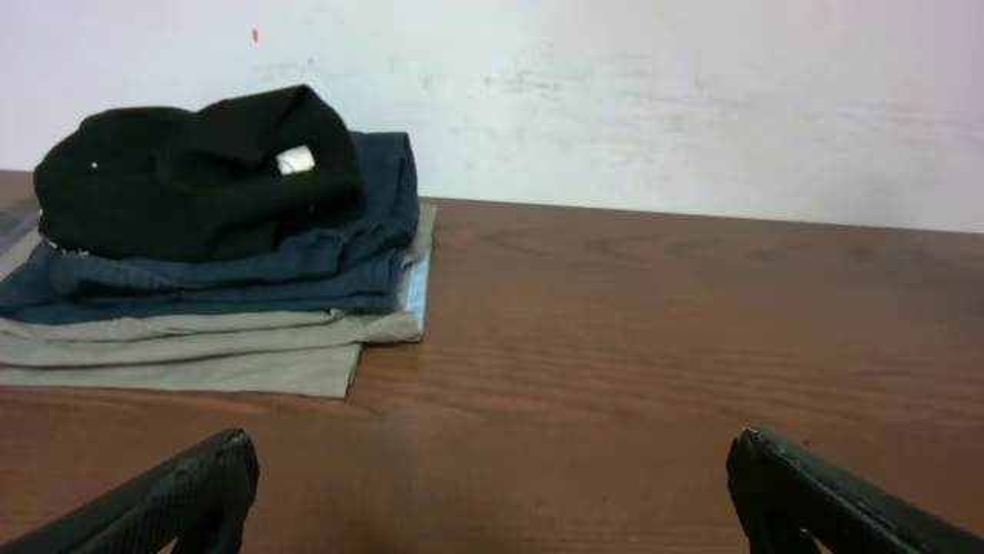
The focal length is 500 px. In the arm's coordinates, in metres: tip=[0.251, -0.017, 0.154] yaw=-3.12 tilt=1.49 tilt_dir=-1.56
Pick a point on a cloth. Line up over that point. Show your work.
Cloth: at (162, 186)
Spot straight below the gripper: below the picture
Offset right in the picture ≈ -0.237 m
Offset up in the picture ≈ 0.280 m
Picture right, in the arm's axes = (cos(yaw), sin(yaw)) = (cos(-3.12), sin(-3.12)) = (-1.000, -0.022)
Picture up, in the arm's axes = (-sin(yaw), cos(yaw)) = (0.022, -1.000)
Move = offset right * picture right + offset up * picture up = -0.237 * (-1.000, -0.022) + 0.280 * (0.022, -1.000) = (0.243, -0.275) m
New position = tip + move = (0.251, -0.017) + (0.243, -0.275) = (0.494, -0.292) m
Length of the move = sqrt(0.243^2 + (-0.275)^2) = 0.367 m
Lined up before moving (within 0.02 m)? 0.367 >= 0.02, so no
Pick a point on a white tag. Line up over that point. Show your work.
White tag: at (295, 160)
Spot straight below the gripper: below the picture
Offset right in the picture ≈ -0.162 m
Offset up in the picture ≈ 0.345 m
Picture right, in the arm's axes = (cos(yaw), sin(yaw)) = (cos(-3.12), sin(-3.12)) = (-1.000, -0.022)
Picture up, in the arm's axes = (-sin(yaw), cos(yaw)) = (0.022, -1.000)
Move = offset right * picture right + offset up * picture up = -0.162 * (-1.000, -0.022) + 0.345 * (0.022, -1.000) = (0.170, -0.341) m
New position = tip + move = (0.251, -0.017) + (0.170, -0.341) = (0.421, -0.358) m
Length of the move = sqrt(0.170^2 + (-0.341)^2) = 0.381 m
Lined up before moving (within 0.02 m)? 0.381 >= 0.02, so no
